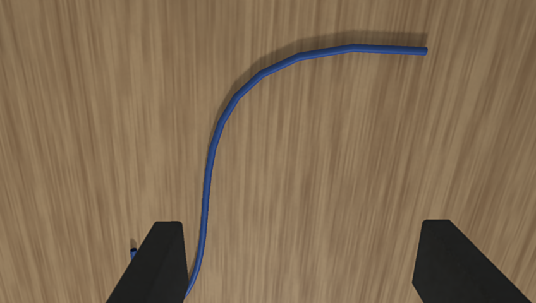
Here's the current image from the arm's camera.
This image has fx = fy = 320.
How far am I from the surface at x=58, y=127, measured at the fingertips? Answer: 119 mm in a straight line.
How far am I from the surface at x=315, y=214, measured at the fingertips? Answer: 57 mm in a straight line.
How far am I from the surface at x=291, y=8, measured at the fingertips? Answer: 91 mm in a straight line.
